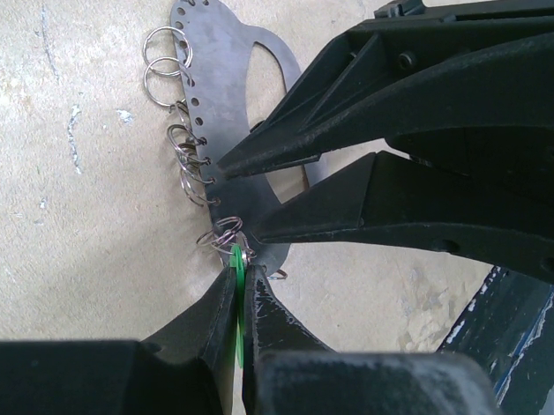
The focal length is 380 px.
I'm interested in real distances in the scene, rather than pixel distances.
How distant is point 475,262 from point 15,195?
0.30 m

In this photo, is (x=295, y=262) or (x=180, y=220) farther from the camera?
(x=295, y=262)

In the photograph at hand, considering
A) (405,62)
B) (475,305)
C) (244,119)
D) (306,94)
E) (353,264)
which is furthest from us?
(475,305)

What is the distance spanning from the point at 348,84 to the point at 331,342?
14.6 centimetres

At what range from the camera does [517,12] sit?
0.11 m

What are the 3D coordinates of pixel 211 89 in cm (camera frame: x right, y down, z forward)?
(-3.5, -6.2, 19.8)

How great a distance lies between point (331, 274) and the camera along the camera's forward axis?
224 mm

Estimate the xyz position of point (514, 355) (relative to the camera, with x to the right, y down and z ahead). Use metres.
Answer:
(0.184, 0.115, 0.297)

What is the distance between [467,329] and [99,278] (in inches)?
9.99

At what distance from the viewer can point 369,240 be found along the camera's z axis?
0.490 feet

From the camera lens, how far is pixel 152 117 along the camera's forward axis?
7.10 inches

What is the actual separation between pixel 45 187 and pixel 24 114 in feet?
0.10

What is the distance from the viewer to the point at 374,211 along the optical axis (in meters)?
0.15

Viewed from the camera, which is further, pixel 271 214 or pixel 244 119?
pixel 244 119

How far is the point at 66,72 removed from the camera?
0.535 ft

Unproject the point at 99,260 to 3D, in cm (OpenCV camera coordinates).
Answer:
(-7.7, 2.3, 16.1)

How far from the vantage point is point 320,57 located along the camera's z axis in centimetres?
15.6

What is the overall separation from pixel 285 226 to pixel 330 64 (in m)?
0.07

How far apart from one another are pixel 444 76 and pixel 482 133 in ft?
0.12

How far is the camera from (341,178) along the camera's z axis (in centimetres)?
17.4

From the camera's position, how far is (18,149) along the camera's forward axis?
150mm

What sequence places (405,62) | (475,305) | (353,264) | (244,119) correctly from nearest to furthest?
(405,62) → (244,119) → (353,264) → (475,305)
